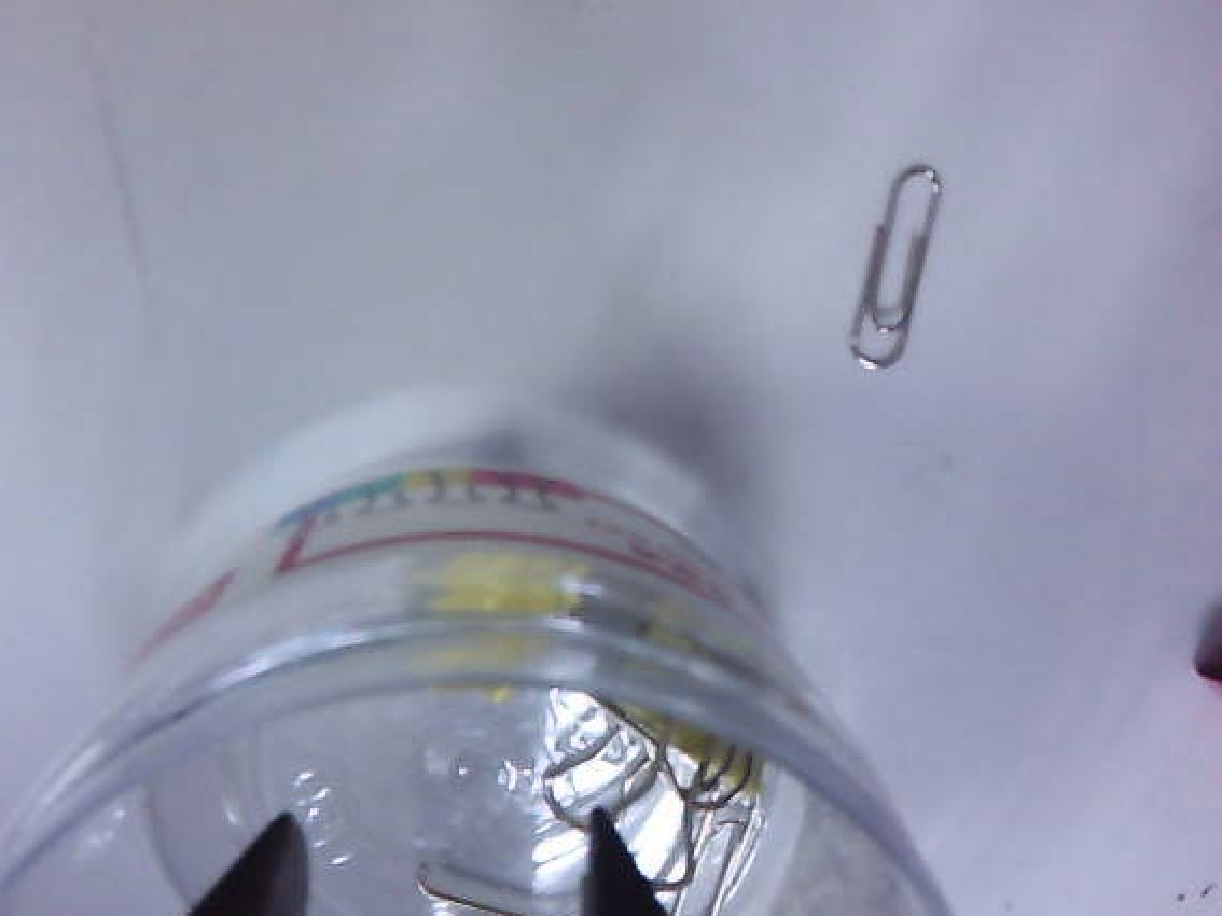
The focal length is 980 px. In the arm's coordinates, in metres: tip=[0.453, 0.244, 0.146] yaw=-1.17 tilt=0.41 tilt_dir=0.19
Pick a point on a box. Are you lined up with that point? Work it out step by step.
Box: pixel (492, 651)
Going straight down, the gripper lands at: (458, 647)
Gap right in the image ≈ 0.005 m
Gap up in the image ≈ -0.001 m
Image right, in the arm's axes = (cos(yaw), sin(yaw)) = (cos(-1.17), sin(-1.17)) = (0.390, -0.921)
Image up, in the arm's axes = (-sin(yaw), cos(yaw)) = (0.921, 0.390)
Move = gap right * image right + gap up * image up = 0.005 * (0.390, -0.921) + (-0.001) * (0.921, 0.390) = (0.001, -0.005) m
Goal = tip + move = (0.453, 0.244) + (0.001, -0.005) = (0.454, 0.239) m
Distance to move = sqrt(0.001^2 + (-0.005)^2) = 0.005 m
Lined up (within 0.02 m)? 0.005 < 0.02, so yes
